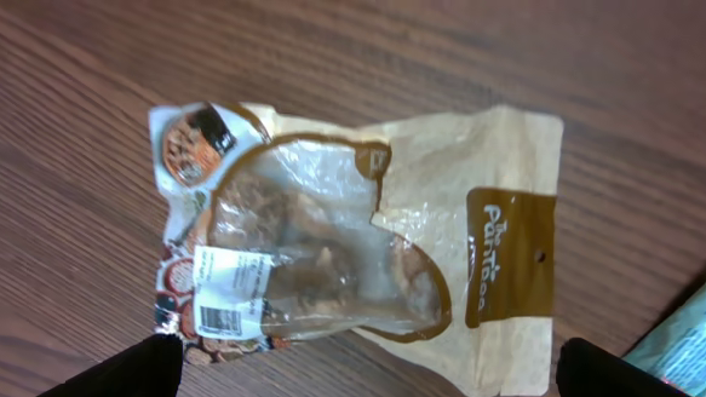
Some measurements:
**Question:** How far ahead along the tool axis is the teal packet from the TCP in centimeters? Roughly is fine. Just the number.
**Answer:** 8

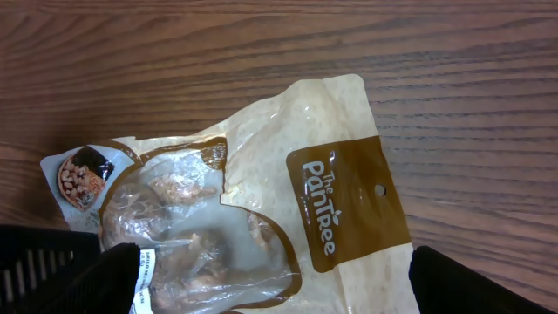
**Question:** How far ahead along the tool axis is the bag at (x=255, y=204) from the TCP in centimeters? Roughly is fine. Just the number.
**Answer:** 7

